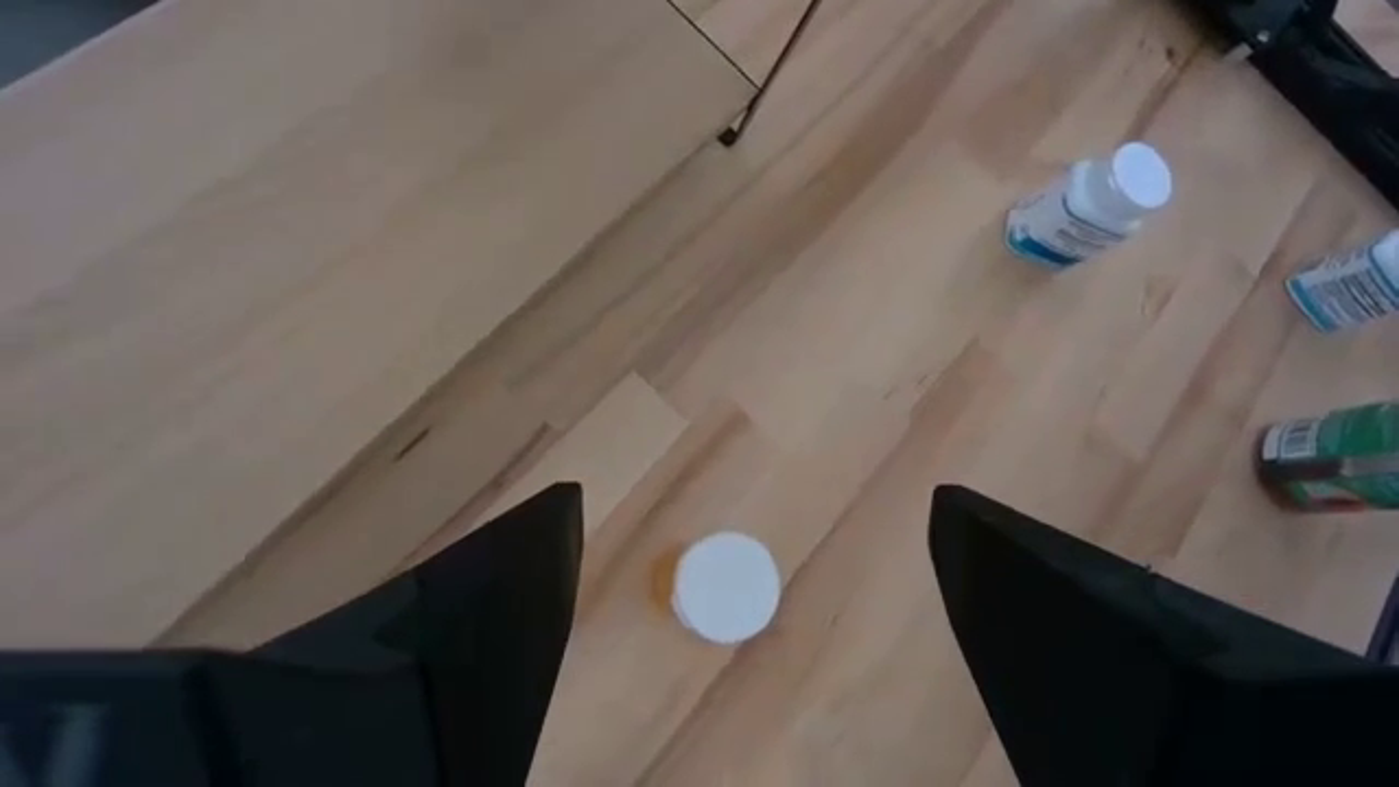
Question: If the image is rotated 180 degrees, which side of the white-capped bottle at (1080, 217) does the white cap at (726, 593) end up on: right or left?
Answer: Right.

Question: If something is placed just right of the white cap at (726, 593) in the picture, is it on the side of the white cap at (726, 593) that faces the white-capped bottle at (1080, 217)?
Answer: Yes.

